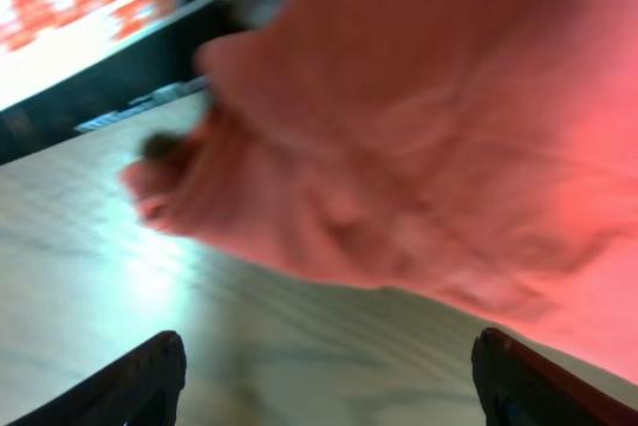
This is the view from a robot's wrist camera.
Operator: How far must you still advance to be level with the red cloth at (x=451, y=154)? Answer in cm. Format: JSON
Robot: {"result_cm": 8.9}
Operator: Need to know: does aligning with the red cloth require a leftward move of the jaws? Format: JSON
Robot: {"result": false}
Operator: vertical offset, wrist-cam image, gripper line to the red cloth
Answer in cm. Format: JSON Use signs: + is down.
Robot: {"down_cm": -2.2}
